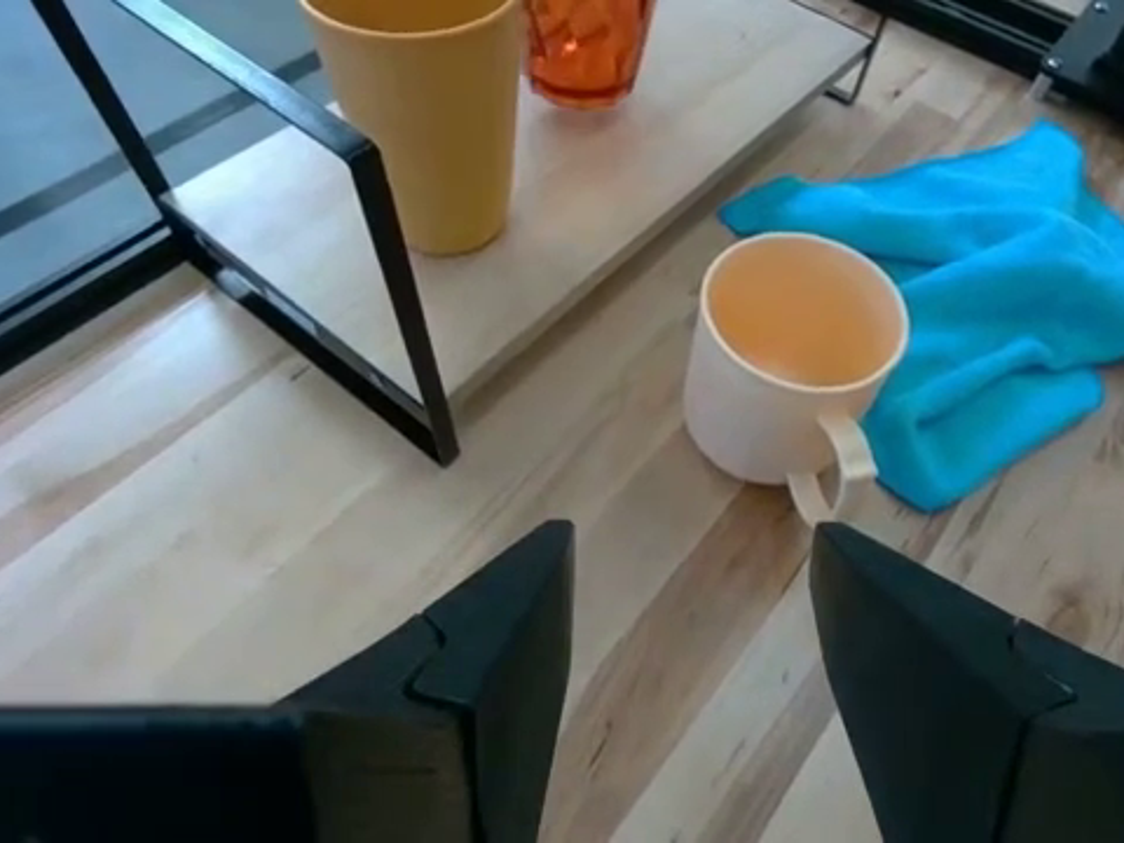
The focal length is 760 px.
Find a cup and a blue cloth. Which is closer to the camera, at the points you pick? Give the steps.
Cup: at (802, 331), depth ≈ 36.7 cm
Blue cloth: at (1045, 296), depth ≈ 41.2 cm
Comparison: 36.7 < 41.2
Answer: cup
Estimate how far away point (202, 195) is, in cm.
38.2
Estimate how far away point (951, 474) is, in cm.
37.0
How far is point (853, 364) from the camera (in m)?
0.348
